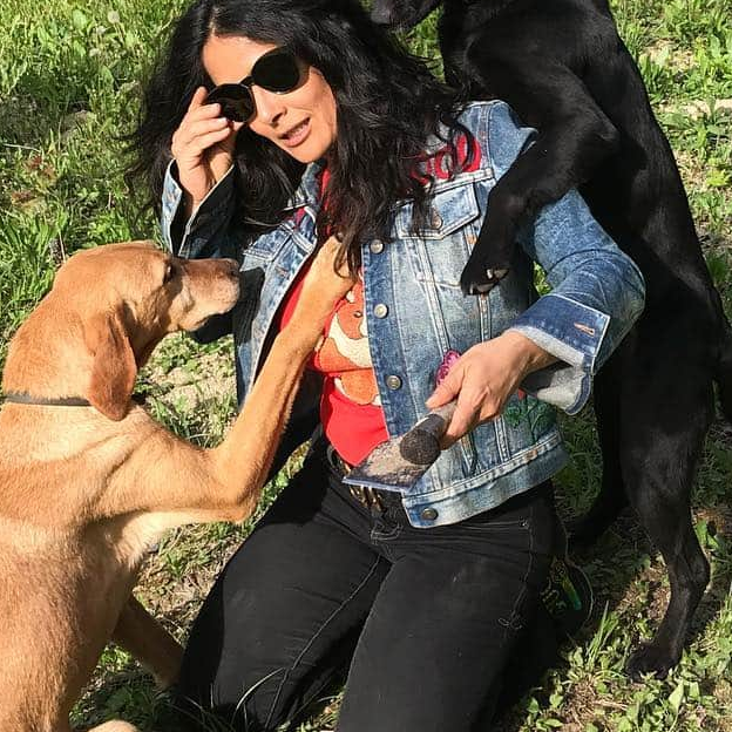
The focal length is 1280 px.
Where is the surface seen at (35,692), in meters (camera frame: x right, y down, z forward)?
(-0.73, 0.73, 2.86)

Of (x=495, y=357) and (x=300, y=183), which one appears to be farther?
(x=300, y=183)

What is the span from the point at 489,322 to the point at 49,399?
1.07 meters

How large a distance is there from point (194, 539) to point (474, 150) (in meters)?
1.68

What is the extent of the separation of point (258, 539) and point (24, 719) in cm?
89

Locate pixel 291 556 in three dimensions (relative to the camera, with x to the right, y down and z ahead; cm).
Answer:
(-20, 51, 344)

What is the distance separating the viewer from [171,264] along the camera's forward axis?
3234 millimetres

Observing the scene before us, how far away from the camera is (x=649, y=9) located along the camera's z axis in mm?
6419

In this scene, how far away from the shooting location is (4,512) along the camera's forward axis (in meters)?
3.04

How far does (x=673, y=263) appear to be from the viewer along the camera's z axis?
325 cm

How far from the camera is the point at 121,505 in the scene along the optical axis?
3.19 m

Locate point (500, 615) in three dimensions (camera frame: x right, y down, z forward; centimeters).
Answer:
(33, 61, 312)

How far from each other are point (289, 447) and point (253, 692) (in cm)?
68

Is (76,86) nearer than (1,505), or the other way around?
(1,505)

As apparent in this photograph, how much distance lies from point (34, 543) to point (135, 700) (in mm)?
773

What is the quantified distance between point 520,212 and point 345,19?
2.03 ft

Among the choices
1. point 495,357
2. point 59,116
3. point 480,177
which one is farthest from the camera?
point 59,116

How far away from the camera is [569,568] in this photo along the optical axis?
3459 millimetres

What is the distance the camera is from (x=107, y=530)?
3219 mm

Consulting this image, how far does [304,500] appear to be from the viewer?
3548 millimetres

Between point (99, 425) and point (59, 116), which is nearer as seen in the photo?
point (99, 425)

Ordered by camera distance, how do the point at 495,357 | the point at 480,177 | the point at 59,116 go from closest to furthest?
the point at 495,357
the point at 480,177
the point at 59,116

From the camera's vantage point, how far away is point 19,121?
606cm
